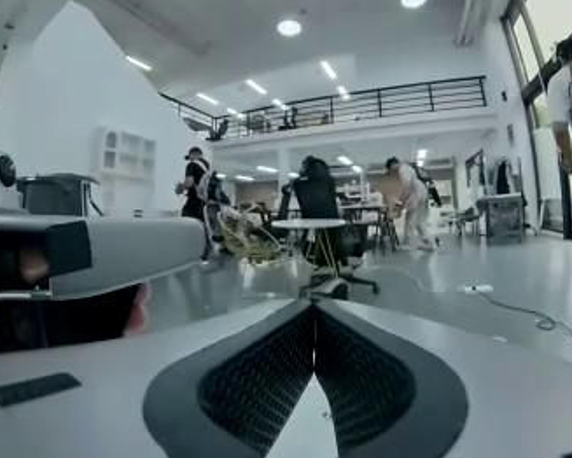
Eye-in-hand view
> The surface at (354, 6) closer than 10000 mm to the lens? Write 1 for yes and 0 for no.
1
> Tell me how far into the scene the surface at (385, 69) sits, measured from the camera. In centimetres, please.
Looks like 532.7 cm.
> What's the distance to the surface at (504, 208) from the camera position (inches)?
It's 136.9 in away.
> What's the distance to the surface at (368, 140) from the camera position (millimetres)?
The surface at (368, 140) sits about 5549 mm away.
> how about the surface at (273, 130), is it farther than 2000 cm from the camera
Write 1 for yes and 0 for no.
0
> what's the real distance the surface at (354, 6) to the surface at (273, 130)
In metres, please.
The distance is about 3.722 m.
